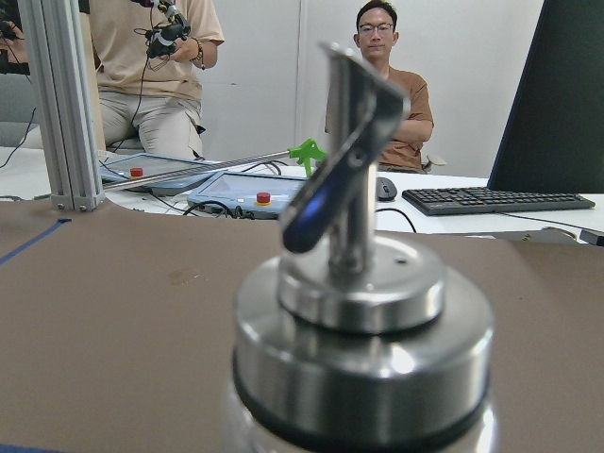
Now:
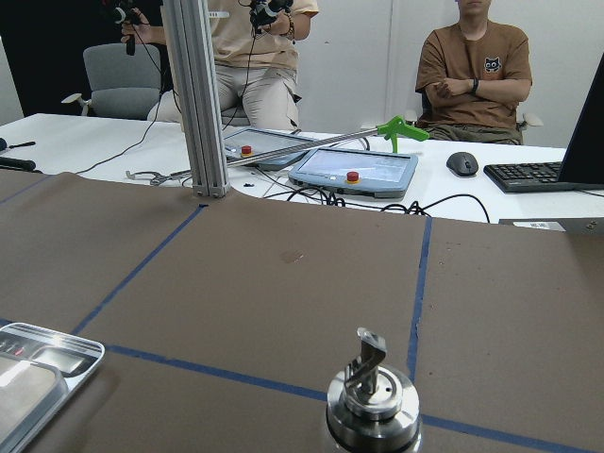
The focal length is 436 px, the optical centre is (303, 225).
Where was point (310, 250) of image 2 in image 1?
[210, 268]
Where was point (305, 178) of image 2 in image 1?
[207, 201]
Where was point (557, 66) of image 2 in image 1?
[452, 114]
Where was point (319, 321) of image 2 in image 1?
[219, 358]
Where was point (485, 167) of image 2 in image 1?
[403, 192]
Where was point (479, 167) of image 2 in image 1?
[398, 192]
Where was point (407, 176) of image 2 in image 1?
hidden
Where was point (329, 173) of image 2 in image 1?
[236, 195]
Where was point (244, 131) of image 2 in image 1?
[137, 157]
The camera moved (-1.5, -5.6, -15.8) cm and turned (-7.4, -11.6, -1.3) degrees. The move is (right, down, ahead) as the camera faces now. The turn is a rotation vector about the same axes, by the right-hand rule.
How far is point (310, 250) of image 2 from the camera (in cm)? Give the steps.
In image 1: (210, 268)
Lens distortion: small
With the camera's turn undone = (210, 268) rotated by (7.4, 11.6, 1.3) degrees = (300, 210)
Parallax in y = 210 - 250 = -40 px
Pixels from centre = 210 - 225 = -15 px
Depth = (focal length * move down - pixels from centre * move ahead) / parallax = (436 * (-5.6) - (-15) * (-15.8)) / (-40) = (-2441.6 - 237) / (-40) = -2678.6 / (-40) = 67.0 cm
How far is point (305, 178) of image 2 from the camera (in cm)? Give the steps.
In image 1: (207, 201)
Lens distortion: small
With the camera's turn undone = (207, 201) rotated by (7.4, 11.6, 1.3) degrees = (297, 144)
Parallax in y = 144 - 178 = -34 px
Pixels from centre = 144 - 225 = -81 px
Depth = (focal length * move down - pixels from centre * move ahead) / parallax = (436 * (-5.6) - (-81) * (-15.8)) / (-34) = (-2441.6 - 1279.8) / (-34) = -3721.4 / (-34) = 109.5 cm
